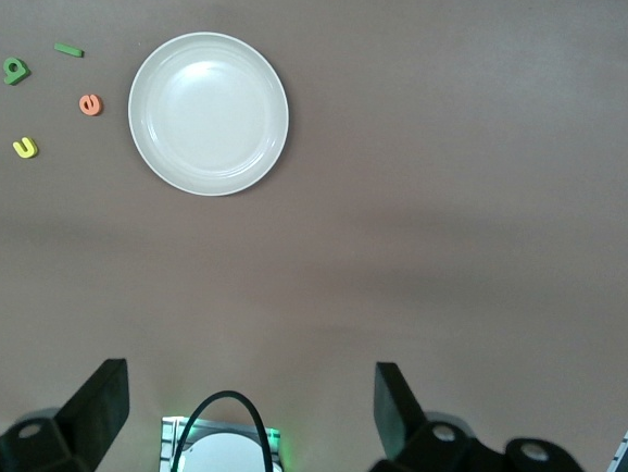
The beige plate is approximately 0.20 m in width.
The range from the camera to the beige plate is 0.54 m.
